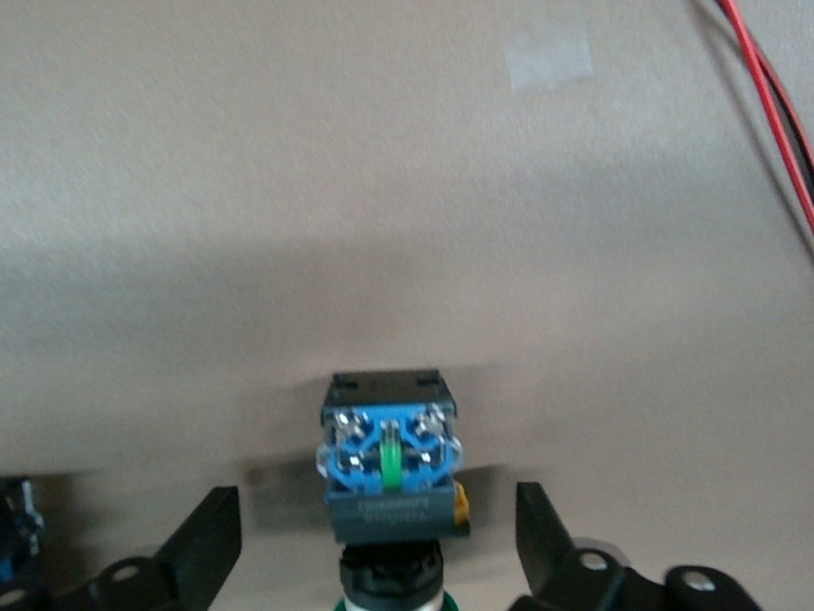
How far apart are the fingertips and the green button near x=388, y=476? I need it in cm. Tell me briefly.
The green button near x=388, y=476 is located 4 centimeters from the end effector's fingertips.
